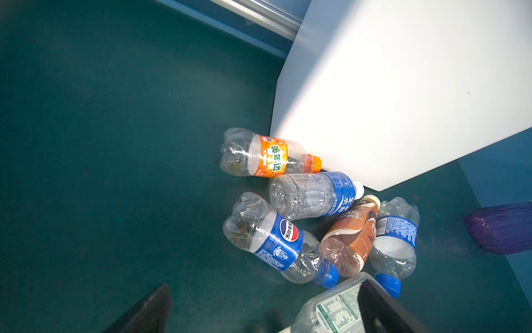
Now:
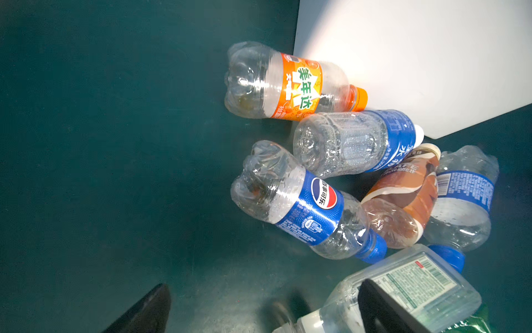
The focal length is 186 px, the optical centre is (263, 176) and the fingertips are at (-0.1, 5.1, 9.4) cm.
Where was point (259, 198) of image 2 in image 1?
[243, 232]
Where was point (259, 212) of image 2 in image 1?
[243, 244]
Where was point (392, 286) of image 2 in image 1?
[342, 304]
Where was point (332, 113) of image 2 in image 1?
[295, 174]
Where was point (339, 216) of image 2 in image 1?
[299, 247]
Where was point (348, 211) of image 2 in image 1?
[306, 244]
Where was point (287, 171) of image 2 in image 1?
[263, 213]
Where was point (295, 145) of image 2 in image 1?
[271, 195]
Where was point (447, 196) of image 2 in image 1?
[385, 235]
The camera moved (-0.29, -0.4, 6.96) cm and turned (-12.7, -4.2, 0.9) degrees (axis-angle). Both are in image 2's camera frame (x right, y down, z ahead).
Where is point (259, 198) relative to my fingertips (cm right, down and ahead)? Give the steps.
In image 1: (243, 232)
Lens distortion: small
Corrected for the turn = (243, 232) rotated by (12.7, 4.2, -0.9) degrees = (258, 189)
Parallax in y = 189 - 198 = -9 px, too small to triangulate
Depth ≈ 13.6 cm
Right of the camera = (x - centre x) · depth / focal length = (259 - 263) · 13.6 / 186 = -0.3 cm
Down from the camera = (y - centre y) · depth / focal length = (198 - 176) · 13.6 / 186 = 1.6 cm
Offset = (right, down, depth) - fingertips = (-0.3, 1.6, 13.6) - (-0.1, 5.1, 9.4) = (-0.2, -3.5, 4.2) cm
Would the fingertips close on that exact spot? no
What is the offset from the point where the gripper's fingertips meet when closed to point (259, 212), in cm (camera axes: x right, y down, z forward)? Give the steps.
In image 1: (243, 244)
Lens distortion: small, but non-square pixels can throw off triangulation
Depth ≈ 14.3 cm
Right of the camera ≈ -0.3 cm
Down from the camera ≈ 2.6 cm
Offset = (right, down, depth) - fingertips = (-0.3, 2.6, 14.3) - (-0.1, 5.1, 9.4) = (-0.2, -2.5, 4.9) cm
Would the fingertips close on that exact spot? no
